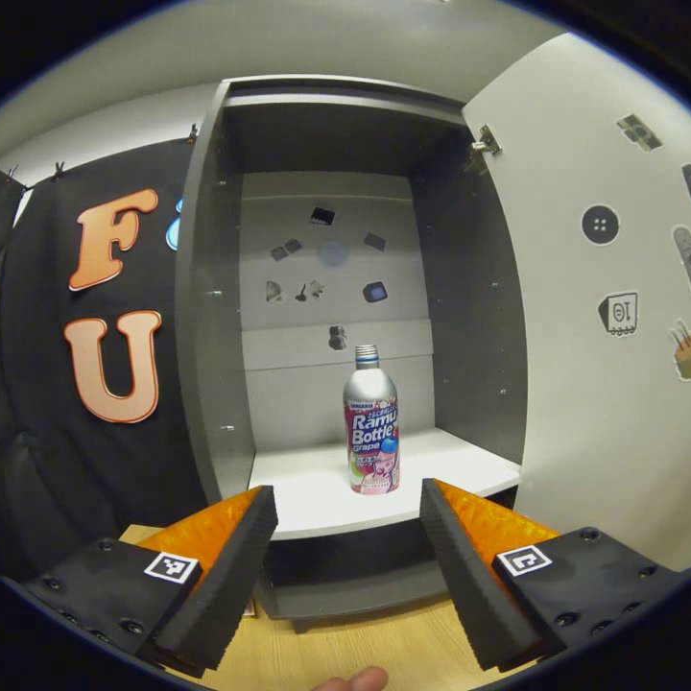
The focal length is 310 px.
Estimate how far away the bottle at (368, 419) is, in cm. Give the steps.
Physical size ≈ 5.9 cm
Endpoints: (344, 421), (398, 417)
Apparent size = √((398 - 344)² + (421 - 417)²) = 54 px
Distance from the camera = focal length · physical size / apparent size = 310 · 5.9 / 54 = 33.9 cm
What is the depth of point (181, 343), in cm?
22.2
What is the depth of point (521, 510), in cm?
29.9
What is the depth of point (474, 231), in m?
0.409
